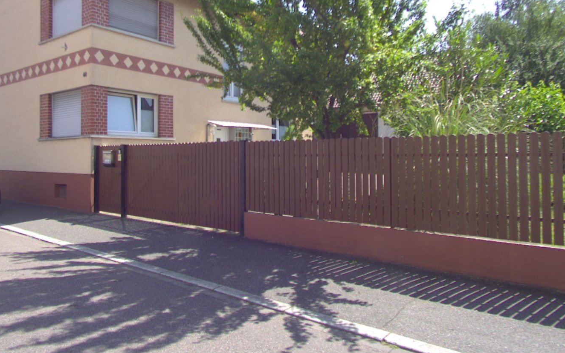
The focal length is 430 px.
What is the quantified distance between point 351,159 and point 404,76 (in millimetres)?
1310

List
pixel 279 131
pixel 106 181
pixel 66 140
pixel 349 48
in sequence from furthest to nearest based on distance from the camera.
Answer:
pixel 279 131 → pixel 66 140 → pixel 106 181 → pixel 349 48

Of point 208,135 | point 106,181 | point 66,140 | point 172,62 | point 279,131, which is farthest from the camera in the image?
point 279,131

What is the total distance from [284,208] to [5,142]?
1118cm

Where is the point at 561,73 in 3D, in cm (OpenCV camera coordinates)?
(1172, -426, 1929)

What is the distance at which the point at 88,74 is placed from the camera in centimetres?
1026

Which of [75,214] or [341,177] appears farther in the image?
[75,214]

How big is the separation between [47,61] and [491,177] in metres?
11.4

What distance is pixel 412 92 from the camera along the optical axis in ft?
20.1

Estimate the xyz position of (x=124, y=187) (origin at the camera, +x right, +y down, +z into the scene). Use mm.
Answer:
(-3687, 266, 9637)

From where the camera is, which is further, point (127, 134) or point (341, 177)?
point (127, 134)

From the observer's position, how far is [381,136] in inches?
238

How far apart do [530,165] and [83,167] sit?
9567 mm

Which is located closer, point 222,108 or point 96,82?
point 96,82

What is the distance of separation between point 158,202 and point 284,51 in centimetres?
402

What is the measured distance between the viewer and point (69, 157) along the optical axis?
10877mm

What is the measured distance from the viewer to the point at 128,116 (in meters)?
11.6

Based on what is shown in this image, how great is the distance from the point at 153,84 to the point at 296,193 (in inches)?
279

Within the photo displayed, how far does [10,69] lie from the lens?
12.8 meters

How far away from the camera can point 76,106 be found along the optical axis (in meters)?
10.9

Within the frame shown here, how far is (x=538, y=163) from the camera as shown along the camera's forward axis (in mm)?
5051

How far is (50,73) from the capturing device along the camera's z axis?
11311mm

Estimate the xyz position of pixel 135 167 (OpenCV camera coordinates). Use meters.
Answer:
(-3.33, -0.19, 9.35)
